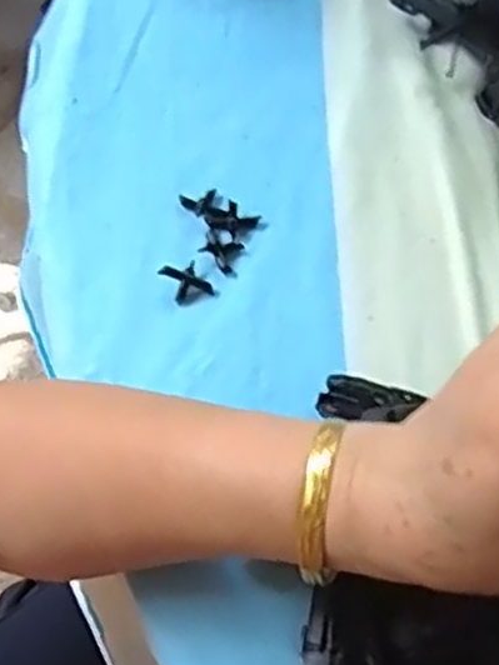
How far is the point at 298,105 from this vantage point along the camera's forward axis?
0.47m

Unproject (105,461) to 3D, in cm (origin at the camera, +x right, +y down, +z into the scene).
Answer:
(-5.3, 4.8, 30.1)

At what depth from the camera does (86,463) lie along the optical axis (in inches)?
11.92

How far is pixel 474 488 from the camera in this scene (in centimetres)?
21.8

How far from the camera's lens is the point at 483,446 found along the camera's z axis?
0.21 m

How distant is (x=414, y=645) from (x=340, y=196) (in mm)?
232

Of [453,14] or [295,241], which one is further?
[453,14]

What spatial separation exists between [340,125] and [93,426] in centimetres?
23.2

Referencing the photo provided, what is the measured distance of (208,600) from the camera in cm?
33.0

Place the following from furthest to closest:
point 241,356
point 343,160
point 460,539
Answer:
point 343,160, point 241,356, point 460,539

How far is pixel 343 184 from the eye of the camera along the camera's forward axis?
1.430 ft

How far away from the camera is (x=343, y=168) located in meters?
0.44

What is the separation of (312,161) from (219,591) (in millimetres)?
231

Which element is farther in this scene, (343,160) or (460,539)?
(343,160)

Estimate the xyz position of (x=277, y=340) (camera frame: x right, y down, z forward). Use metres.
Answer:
(0.013, 0.004, 0.393)

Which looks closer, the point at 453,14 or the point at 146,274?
the point at 146,274

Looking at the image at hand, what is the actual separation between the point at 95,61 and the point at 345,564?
0.34m

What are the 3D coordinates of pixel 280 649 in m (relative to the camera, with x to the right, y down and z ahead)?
(0.012, 0.124, 0.321)

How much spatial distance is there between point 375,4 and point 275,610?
0.36m

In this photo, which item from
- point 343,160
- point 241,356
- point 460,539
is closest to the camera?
point 460,539

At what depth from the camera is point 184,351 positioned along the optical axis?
0.39m

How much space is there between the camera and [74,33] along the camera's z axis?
49.9 centimetres

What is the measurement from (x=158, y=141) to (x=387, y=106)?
0.13m
